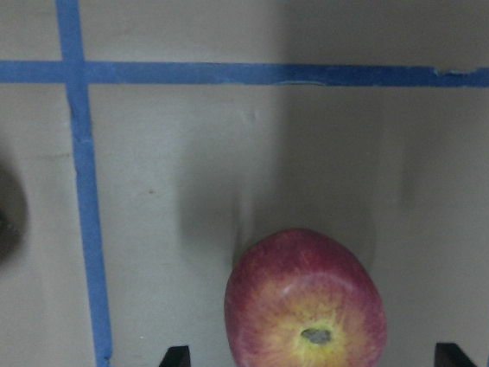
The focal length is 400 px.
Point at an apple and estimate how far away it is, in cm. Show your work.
Location: (304, 316)
Opposite edges: (226, 332), (381, 300)
Span in the image = √((381 - 226)² + (332 - 300)²) = 158 px
True span ≈ 6.9 cm
Depth = focal length · true span / span in the image = 400 · 6.9 / 158 = 17.5 cm
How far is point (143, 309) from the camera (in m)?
0.221
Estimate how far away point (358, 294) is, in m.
0.167
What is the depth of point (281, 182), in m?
0.211
